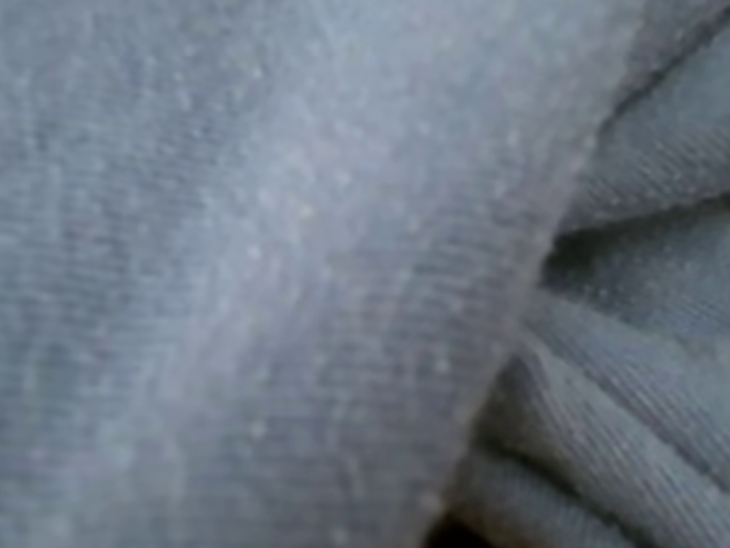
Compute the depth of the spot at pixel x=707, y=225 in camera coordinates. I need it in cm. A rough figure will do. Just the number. 8
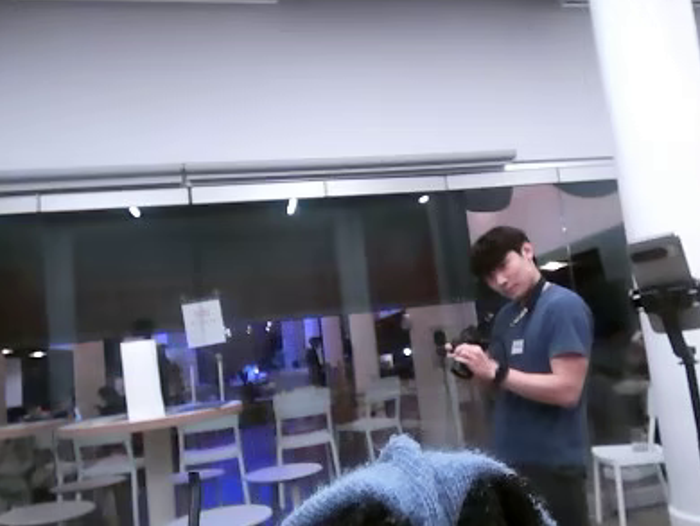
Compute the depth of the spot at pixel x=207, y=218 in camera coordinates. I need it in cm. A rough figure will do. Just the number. 370
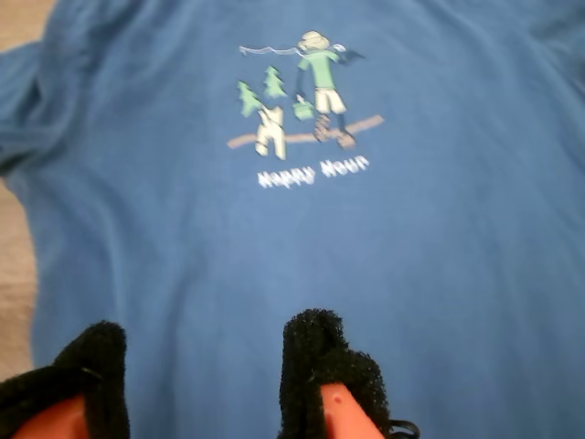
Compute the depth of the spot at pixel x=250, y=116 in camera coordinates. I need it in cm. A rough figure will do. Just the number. 26
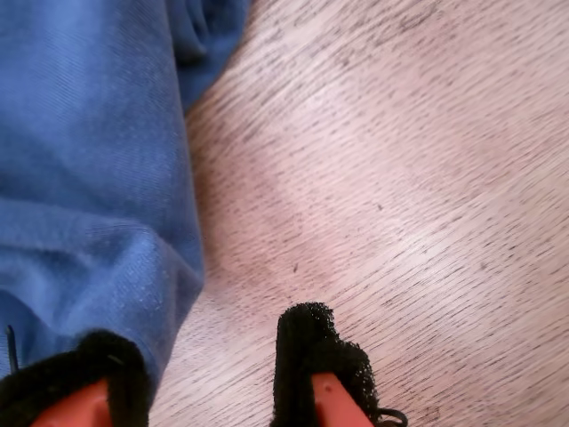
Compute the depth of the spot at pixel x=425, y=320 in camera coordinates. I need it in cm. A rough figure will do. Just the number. 12
